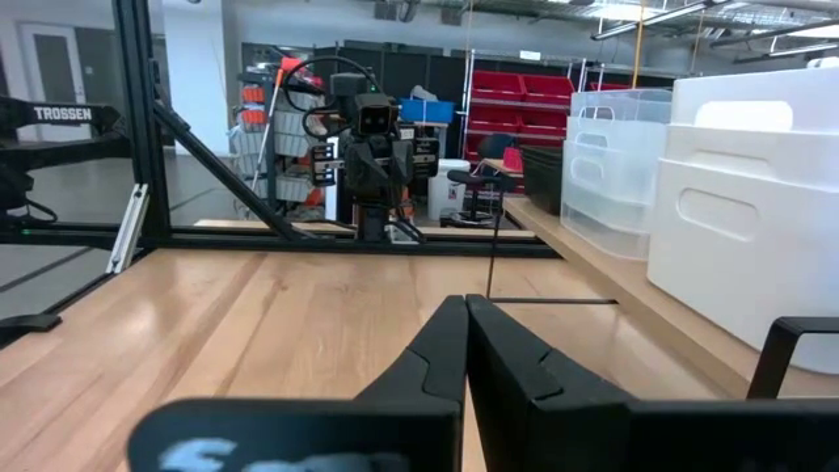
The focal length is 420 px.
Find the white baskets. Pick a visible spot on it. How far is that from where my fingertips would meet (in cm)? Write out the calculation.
Where the fingertips would meet: pixel (462, 310), depth ≈ 10.9 cm
White baskets: pixel (747, 224), depth ≈ 20.1 cm
Forward = object depth - fingertip depth = 20.1 - 10.9 = 9.2 cm
Right of the fingertips ≈ 14.6 cm
Down from the fingertips ≈ -2.5 cm
Distance = √(forward² + right² + down²) = √(9.2² + 14.6² + (-2.5)²) = 17.4 cm
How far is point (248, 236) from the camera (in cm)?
72.7
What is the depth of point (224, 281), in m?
0.588
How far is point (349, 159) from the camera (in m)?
0.566
